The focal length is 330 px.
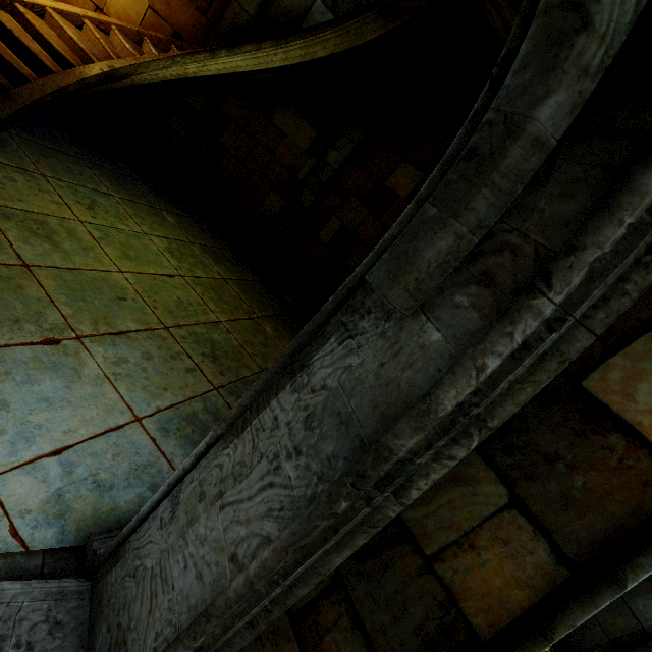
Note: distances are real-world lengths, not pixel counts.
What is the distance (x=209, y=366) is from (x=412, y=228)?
4.09m

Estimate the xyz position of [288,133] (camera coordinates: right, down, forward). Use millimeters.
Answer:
(-934, -4823, 8188)

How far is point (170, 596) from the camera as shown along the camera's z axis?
4.60 feet

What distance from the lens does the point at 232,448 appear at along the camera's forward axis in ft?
4.64

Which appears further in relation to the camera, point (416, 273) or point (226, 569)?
point (226, 569)

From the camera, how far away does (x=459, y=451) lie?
3.14ft

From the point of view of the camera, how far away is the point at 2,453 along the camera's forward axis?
7.63ft

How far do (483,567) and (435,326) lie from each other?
127 centimetres

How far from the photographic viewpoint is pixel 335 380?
44.8 inches

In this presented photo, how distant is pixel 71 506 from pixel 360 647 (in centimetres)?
216

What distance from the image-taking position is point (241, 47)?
17.6 ft

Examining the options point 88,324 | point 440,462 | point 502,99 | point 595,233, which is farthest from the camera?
point 88,324

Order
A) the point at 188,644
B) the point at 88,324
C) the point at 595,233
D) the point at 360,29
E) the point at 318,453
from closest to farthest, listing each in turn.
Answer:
the point at 595,233, the point at 318,453, the point at 188,644, the point at 88,324, the point at 360,29

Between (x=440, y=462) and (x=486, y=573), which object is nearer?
(x=440, y=462)

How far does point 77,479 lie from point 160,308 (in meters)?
2.65

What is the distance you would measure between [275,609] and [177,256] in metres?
6.06

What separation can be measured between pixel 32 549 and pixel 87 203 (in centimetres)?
522

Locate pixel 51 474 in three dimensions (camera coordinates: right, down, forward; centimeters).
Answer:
(-205, 110, 243)

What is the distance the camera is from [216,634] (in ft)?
4.21

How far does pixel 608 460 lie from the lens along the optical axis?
4.24 feet

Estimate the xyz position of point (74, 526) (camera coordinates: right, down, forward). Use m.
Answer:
(-1.77, 1.41, 2.30)

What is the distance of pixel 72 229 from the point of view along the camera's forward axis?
4.65 m

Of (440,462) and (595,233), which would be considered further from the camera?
(440,462)
